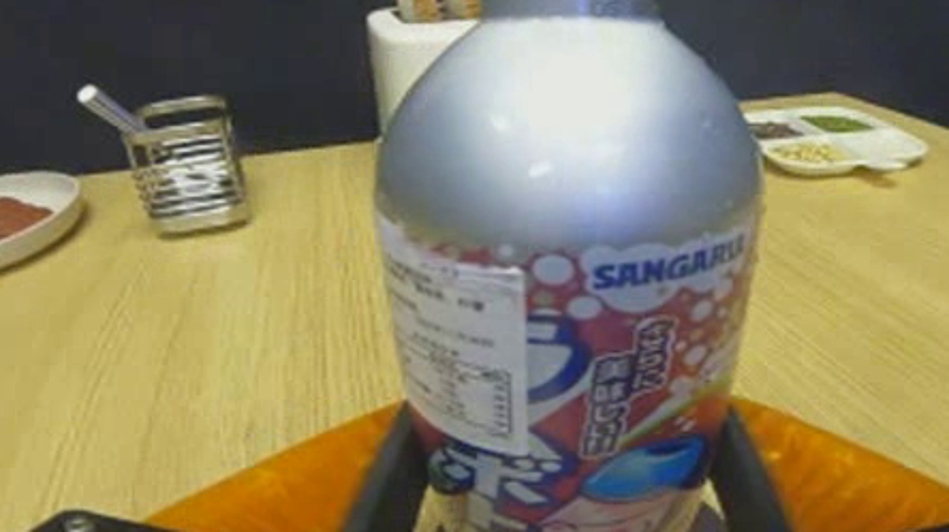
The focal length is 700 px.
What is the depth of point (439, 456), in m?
0.121
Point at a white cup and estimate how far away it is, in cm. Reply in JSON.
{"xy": [409, 43], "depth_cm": 42.7}
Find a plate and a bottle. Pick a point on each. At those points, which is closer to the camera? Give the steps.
Plate: at (39, 189), depth ≈ 49.2 cm
Bottle: at (571, 193), depth ≈ 9.3 cm
Depths: 9.3 < 49.2
Closer: bottle
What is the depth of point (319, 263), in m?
0.395
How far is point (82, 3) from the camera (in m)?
0.599
